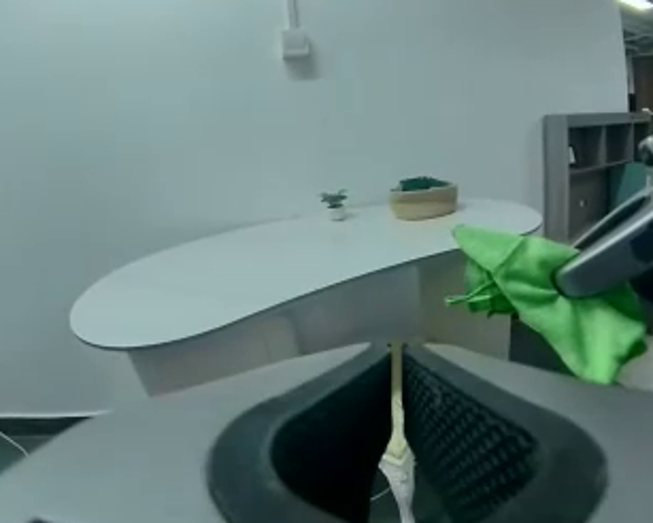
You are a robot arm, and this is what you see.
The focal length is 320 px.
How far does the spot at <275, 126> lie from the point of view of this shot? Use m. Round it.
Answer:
The estimated depth of the spot at <275, 126> from the camera is 1.02 m.
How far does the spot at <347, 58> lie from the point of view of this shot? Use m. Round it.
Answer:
The estimated depth of the spot at <347, 58> from the camera is 0.97 m.
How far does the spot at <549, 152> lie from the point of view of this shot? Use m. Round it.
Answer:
The estimated depth of the spot at <549, 152> from the camera is 1.22 m.
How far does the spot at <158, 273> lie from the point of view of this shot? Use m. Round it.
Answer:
The estimated depth of the spot at <158, 273> from the camera is 0.79 m.
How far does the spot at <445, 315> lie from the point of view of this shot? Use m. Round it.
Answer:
The estimated depth of the spot at <445, 315> from the camera is 0.94 m.
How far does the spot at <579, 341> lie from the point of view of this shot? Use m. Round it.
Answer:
The estimated depth of the spot at <579, 341> from the camera is 0.18 m.
